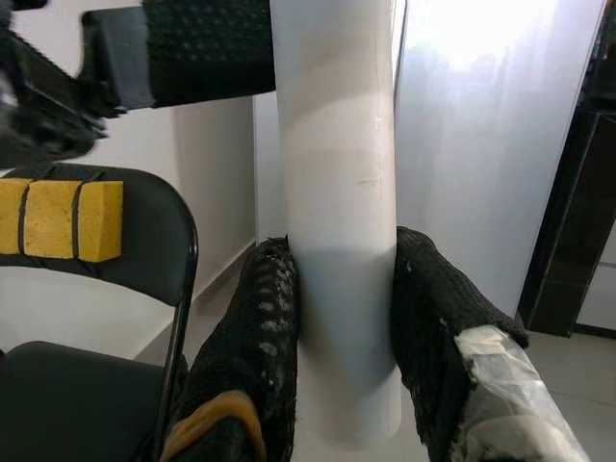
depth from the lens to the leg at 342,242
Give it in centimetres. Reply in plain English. The photo places the leg at 342,242 at a depth of 8.0 cm.
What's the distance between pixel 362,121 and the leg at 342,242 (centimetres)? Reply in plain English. Taking depth into account, pixel 362,121 and the leg at 342,242 are 2.5 cm apart.
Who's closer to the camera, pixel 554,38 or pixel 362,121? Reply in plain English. Comparing how far pixel 554,38 and pixel 362,121 are from the camera, the nearer is pixel 362,121.
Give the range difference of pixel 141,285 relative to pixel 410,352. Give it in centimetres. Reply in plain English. Behind pixel 410,352, at a greater camera distance, sits pixel 141,285, by 52.8 cm.
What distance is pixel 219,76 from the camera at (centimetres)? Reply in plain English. The camera depth at pixel 219,76 is 10.8 cm.
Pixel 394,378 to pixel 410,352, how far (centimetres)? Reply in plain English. Taking depth into account, pixel 394,378 and pixel 410,352 are 1.8 cm apart.
